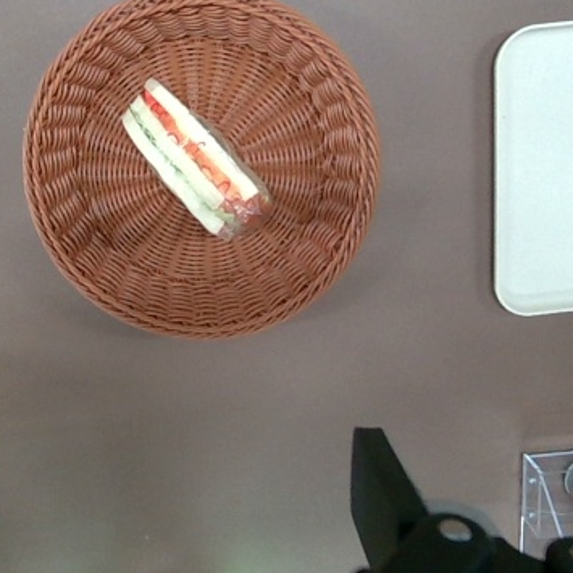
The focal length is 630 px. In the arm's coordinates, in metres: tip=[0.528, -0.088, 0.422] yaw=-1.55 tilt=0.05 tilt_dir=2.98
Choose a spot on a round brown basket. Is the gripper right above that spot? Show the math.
Round brown basket: at (244, 62)
Going straight down, the gripper lands at: (203, 220)
Offset right in the picture ≈ 0.032 m
Offset up in the picture ≈ 0.115 m
Picture right, in the arm's axes = (cos(yaw), sin(yaw)) = (cos(-1.55), sin(-1.55)) = (0.021, -1.000)
Picture up, in the arm's axes = (-sin(yaw), cos(yaw)) = (1.000, 0.021)
Move = offset right × picture right + offset up × picture up = 0.032 × (0.021, -1.000) + 0.115 × (1.000, 0.021) = (0.116, -0.030) m
Target = tip + move = (0.528, -0.088) + (0.116, -0.030) = (0.644, -0.118) m
Length of the move = √(0.116² + (-0.030)²) = 0.120 m
Lined up (within 0.02 m)? 0.120 ≥ 0.02, so no
